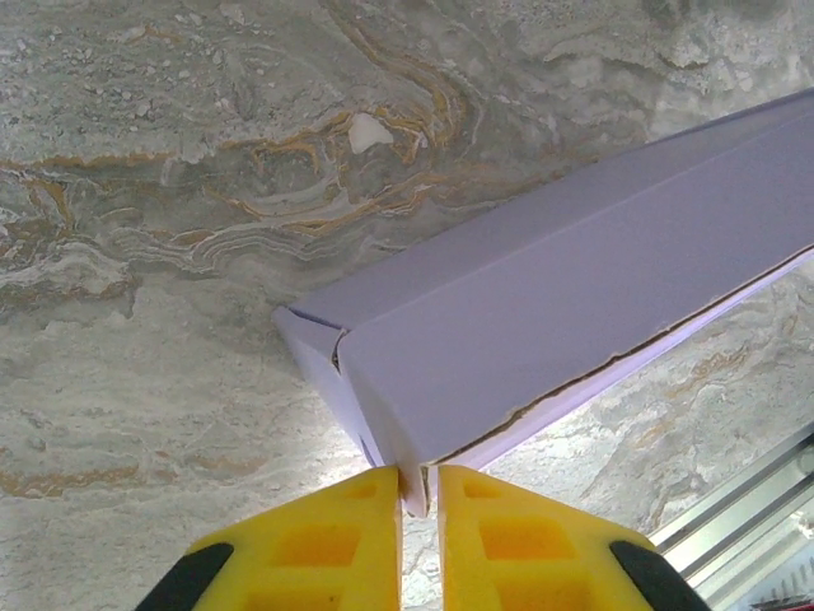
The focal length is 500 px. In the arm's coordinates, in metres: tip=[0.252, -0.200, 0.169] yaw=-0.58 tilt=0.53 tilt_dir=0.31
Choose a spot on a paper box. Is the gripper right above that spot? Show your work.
Paper box: pixel (467, 340)
Where the gripper would land: (311, 370)
Gap right in the picture ≈ 0.018 m
Gap up in the picture ≈ 0.026 m
Picture right, in the arm's axes = (cos(yaw), sin(yaw)) = (cos(-0.58), sin(-0.58)) = (0.836, -0.548)
Picture up, in the arm's axes = (-sin(yaw), cos(yaw)) = (0.548, 0.836)
Move = gap right × picture right + gap up × picture up = 0.018 × (0.836, -0.548) + 0.026 × (0.548, 0.836) = (0.029, 0.012) m
Goal = tip + move = (0.252, -0.200) + (0.029, 0.012) = (0.281, -0.188) m
Length of the move = √(0.029² + 0.012²) = 0.031 m
Lined up (within 0.02 m)? 0.031 ≥ 0.02, so no
